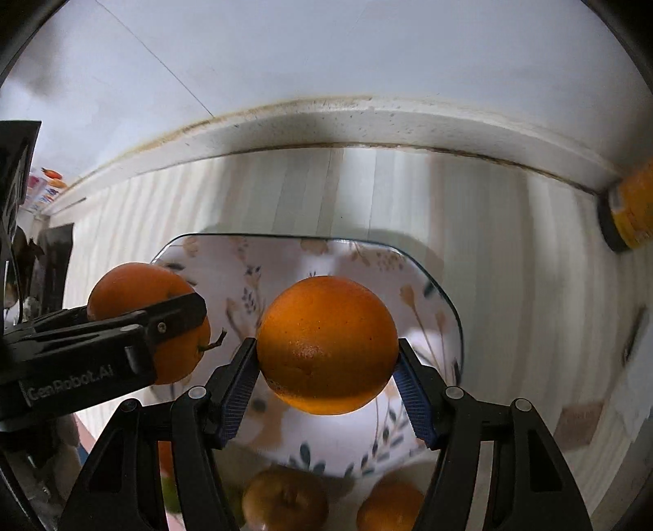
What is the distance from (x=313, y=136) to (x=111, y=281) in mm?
187

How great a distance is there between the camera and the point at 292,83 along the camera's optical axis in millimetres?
144

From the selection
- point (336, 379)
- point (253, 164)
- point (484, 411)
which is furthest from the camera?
point (253, 164)

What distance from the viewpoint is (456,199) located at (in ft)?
0.546

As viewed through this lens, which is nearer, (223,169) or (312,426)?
(312,426)

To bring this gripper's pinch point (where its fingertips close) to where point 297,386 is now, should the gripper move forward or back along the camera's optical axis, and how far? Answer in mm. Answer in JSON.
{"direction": "back", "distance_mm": 40}

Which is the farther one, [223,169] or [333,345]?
[223,169]

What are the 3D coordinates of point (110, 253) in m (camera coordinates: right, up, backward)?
(-0.306, 0.035, -0.263)

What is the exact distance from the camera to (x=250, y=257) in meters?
0.180

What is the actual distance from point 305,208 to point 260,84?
10.8cm

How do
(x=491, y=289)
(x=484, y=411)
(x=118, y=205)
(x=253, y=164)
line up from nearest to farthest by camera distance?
(x=484, y=411)
(x=491, y=289)
(x=253, y=164)
(x=118, y=205)

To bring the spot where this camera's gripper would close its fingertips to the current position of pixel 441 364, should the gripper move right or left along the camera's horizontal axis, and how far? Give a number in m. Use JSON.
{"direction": "right", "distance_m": 0.069}

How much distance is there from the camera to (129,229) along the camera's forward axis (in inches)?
10.05

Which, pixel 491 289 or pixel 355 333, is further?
pixel 491 289

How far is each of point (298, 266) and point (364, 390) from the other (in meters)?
0.104

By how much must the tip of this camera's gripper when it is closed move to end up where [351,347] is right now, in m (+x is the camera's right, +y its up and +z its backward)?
(0.008, 0.012, 0.044)

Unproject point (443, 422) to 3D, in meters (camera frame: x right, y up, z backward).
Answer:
(0.035, -0.043, -0.061)

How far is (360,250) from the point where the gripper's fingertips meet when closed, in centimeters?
6.2

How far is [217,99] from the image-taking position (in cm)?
15.9

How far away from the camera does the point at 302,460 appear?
14.0 cm

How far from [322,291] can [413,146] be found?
160mm

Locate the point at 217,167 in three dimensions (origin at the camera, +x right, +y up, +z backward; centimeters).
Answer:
(-11.2, 11.4, -22.7)

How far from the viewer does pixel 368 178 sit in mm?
186

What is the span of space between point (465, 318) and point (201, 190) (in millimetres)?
265

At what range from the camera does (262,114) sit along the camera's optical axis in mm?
172

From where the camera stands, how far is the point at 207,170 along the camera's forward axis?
0.755 ft

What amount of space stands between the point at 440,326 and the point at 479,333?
42 millimetres
